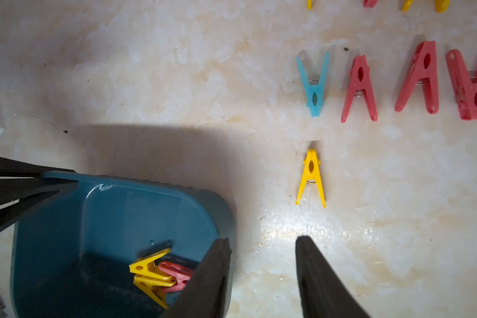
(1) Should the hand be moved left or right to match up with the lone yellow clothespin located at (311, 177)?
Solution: Right
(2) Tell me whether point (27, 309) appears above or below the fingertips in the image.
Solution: Below
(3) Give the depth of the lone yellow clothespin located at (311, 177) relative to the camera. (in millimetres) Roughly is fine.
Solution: 191mm
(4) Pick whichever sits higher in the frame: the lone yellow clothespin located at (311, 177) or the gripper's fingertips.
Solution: The lone yellow clothespin located at (311, 177)
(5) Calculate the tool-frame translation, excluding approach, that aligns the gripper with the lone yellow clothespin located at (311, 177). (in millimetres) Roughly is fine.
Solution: Right by 50mm / down by 26mm
